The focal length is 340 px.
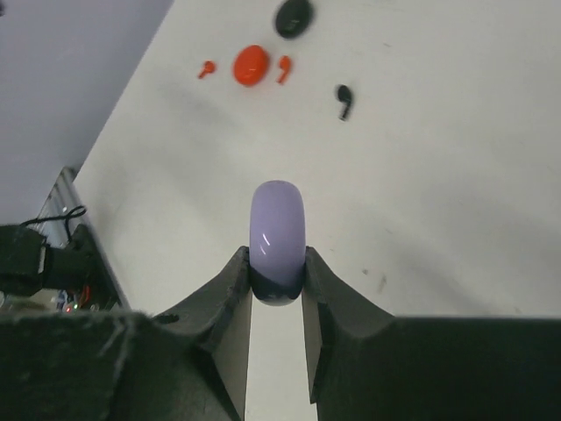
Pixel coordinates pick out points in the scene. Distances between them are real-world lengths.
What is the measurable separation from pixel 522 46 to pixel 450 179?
0.107 meters

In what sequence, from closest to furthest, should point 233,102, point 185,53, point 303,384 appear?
point 303,384 → point 233,102 → point 185,53

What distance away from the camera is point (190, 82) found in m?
0.503

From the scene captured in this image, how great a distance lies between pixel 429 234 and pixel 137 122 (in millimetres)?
509

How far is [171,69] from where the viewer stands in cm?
54.9

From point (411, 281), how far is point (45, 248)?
487 mm

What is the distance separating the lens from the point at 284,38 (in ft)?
1.314

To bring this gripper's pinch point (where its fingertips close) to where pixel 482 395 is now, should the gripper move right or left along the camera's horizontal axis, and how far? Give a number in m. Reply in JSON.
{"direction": "right", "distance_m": 0.019}

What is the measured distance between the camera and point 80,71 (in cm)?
65.6

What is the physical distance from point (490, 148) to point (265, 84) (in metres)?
0.255

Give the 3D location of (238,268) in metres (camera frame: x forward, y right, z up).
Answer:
(0.113, -0.014, -0.019)

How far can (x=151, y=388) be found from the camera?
0.040 m

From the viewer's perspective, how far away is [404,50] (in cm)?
30.0

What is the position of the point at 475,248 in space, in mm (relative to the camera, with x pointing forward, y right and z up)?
(226, 130, -24)

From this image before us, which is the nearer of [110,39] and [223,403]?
[223,403]

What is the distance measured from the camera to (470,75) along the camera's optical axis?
25.9 centimetres

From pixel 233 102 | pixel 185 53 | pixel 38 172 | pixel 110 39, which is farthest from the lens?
pixel 38 172

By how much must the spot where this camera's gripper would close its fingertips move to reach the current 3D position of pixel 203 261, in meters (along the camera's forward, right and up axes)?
(0.233, -0.086, -0.037)

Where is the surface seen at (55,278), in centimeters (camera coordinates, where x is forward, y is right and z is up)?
(47.9, -32.1, -9.3)

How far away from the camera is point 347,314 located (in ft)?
0.252

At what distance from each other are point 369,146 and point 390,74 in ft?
0.224

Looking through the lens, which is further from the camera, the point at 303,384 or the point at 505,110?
the point at 303,384

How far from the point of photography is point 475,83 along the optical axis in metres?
0.255

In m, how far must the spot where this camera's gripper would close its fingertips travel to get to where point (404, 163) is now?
0.168

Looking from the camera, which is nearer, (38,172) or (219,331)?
(219,331)

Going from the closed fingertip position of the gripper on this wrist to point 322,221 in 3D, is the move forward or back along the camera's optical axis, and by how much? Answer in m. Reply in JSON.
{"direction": "forward", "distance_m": 0.155}

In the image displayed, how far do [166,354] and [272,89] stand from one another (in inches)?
15.00
